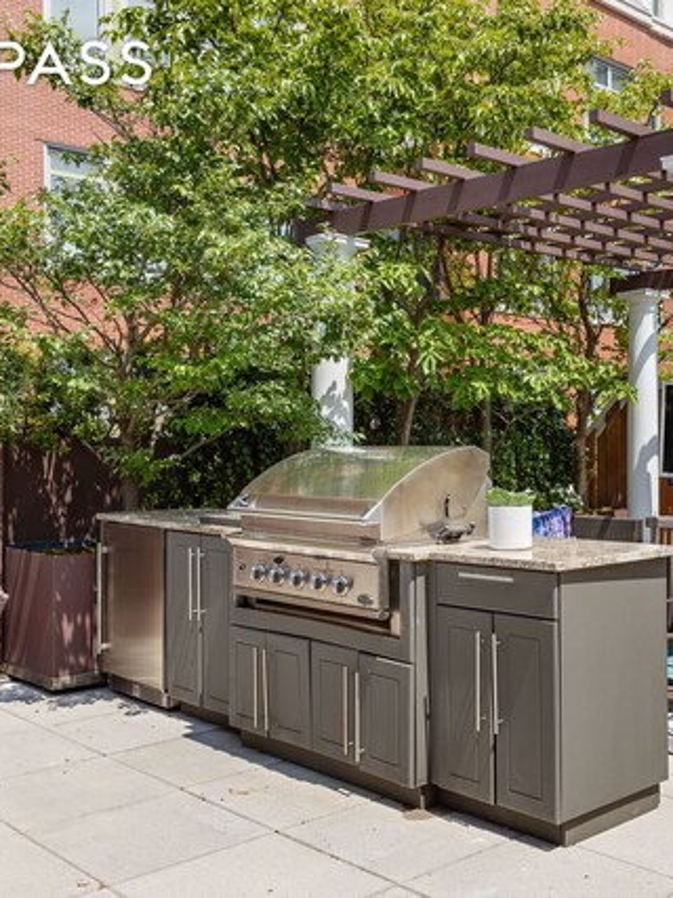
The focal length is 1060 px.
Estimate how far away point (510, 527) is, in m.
4.22
